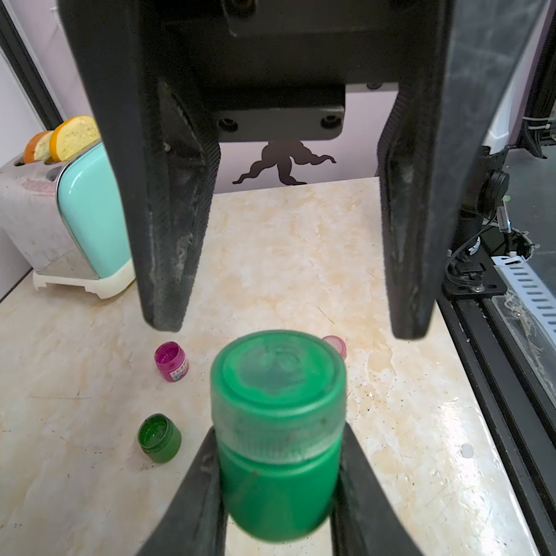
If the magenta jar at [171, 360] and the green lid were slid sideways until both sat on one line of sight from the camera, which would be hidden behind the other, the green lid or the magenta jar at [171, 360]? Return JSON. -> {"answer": "the magenta jar"}
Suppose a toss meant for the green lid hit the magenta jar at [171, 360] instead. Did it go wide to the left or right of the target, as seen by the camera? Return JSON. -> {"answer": "left"}
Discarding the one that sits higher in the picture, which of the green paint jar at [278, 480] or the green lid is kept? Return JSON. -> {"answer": "the green paint jar"}
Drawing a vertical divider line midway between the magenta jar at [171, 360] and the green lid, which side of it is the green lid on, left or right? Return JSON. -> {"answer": "right"}
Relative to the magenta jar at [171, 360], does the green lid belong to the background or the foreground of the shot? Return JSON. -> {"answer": "the foreground"}
